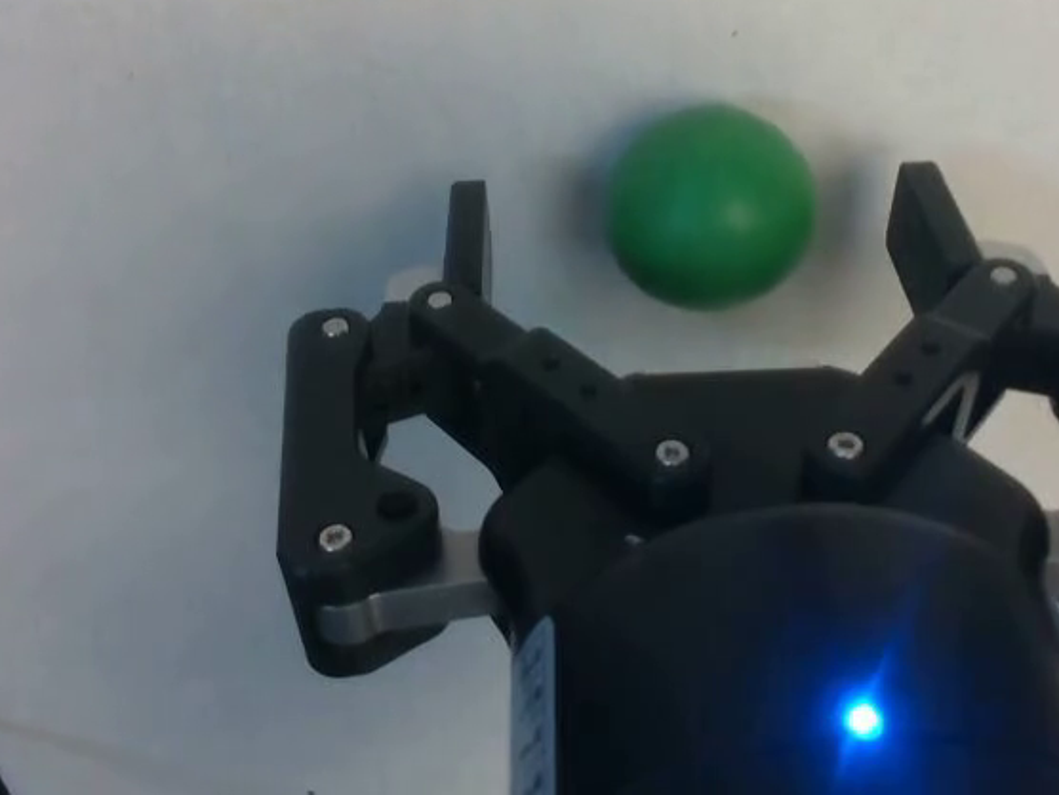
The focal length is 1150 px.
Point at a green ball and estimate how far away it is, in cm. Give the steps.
Position in the image: (713, 204)
Edges: (606, 205), (816, 205)
Span in the image = 816 - 606 = 210 px
True span ≈ 4.3 cm
Distance from the camera = focal length × true span / span in the image = 1150 × 4.3 / 210 = 23.5 cm
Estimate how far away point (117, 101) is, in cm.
26.1
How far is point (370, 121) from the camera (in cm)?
26.1
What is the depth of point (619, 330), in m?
0.298
